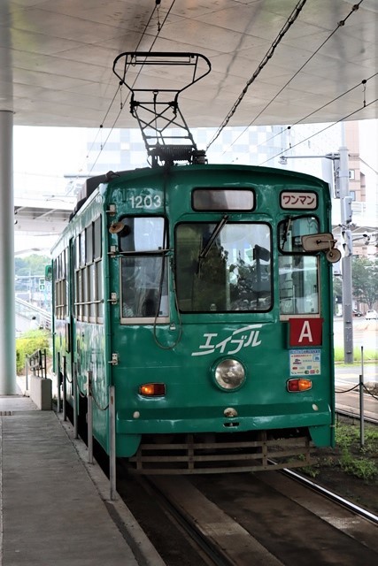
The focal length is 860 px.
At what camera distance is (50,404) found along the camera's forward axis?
1609 cm

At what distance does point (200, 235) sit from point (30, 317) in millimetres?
48101

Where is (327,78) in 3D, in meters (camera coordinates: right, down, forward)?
(3.31, -4.92, 20.53)

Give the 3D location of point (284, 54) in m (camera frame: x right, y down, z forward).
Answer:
(2.06, -4.93, 18.42)

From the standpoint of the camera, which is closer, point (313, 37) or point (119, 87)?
point (313, 37)

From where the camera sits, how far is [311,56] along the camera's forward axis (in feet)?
60.7

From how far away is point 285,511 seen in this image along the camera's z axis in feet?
25.5

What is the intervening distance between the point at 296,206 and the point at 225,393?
6.16 feet

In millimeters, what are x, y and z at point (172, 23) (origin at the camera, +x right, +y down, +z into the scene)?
(-314, -4856, 15992)

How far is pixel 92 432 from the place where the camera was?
31.3ft

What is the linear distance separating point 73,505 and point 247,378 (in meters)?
1.91

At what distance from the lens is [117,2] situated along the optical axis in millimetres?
14766

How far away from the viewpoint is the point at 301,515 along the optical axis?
299 inches

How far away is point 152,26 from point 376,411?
830 centimetres

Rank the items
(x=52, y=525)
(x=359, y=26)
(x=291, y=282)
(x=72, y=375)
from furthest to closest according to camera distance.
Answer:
(x=359, y=26)
(x=72, y=375)
(x=291, y=282)
(x=52, y=525)

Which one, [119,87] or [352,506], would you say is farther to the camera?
[119,87]

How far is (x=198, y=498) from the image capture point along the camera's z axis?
840 cm

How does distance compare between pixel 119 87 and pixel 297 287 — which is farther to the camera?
pixel 119 87

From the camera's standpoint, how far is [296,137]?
78.9m

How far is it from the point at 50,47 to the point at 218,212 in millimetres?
11085

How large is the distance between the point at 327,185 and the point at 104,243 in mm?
2192

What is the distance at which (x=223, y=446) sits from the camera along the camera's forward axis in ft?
25.7

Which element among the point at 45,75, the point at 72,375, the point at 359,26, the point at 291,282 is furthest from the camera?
the point at 45,75
